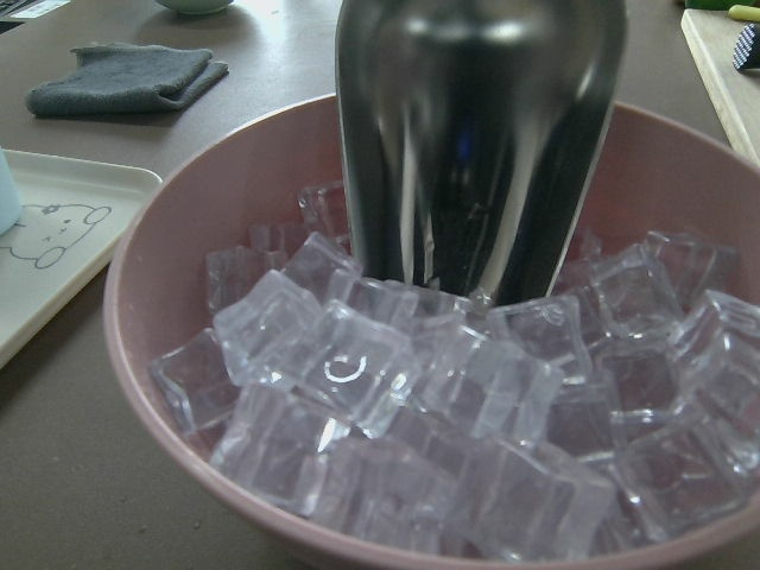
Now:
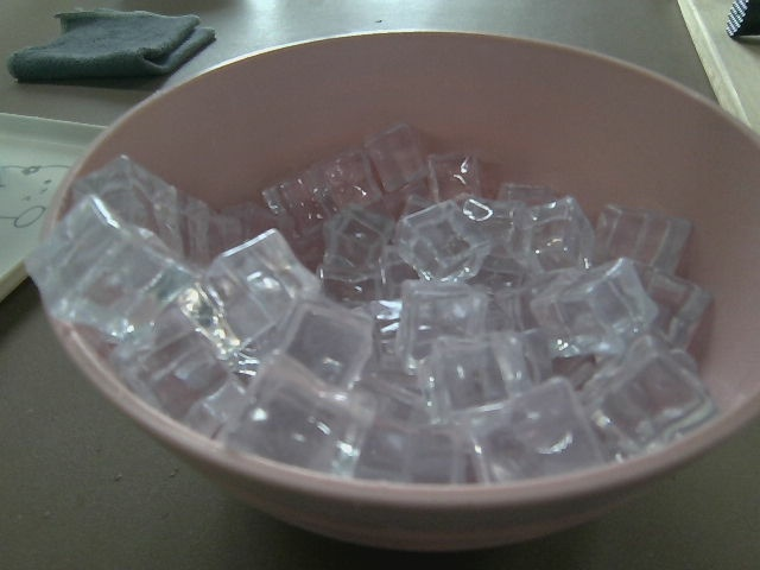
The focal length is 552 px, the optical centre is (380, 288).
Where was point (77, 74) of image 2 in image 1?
[94, 110]
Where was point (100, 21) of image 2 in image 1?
[115, 56]
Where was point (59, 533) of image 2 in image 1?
out of view
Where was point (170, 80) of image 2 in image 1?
[185, 117]
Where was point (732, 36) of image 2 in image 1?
[738, 69]
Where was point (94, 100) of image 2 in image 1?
[111, 136]
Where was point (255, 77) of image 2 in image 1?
[277, 132]
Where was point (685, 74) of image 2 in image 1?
[693, 107]
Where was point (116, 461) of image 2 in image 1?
[141, 511]
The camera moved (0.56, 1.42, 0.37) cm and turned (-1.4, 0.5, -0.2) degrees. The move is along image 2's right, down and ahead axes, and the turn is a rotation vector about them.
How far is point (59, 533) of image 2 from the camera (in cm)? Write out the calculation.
Same point in image 1: out of view, so can't triangulate
Depth ~ 18.0 cm
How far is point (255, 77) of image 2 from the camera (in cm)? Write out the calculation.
Same point in image 1: (277, 132)
Lens distortion: small
With the camera's turn undone = (277, 132) rotated by (1.4, -0.5, 0.2) degrees = (272, 117)
Parallax in y = 117 - 77 = 40 px
Pixels from centre = 117 - 288 = -171 px
Depth = (focal length * move down - pixels from centre * move ahead) / parallax = (552 * 1.42 - (-171) * 0.37) / 40 = (783.84 - (-63.27)) / 40 = 847.11 / 40 = 21.2 cm
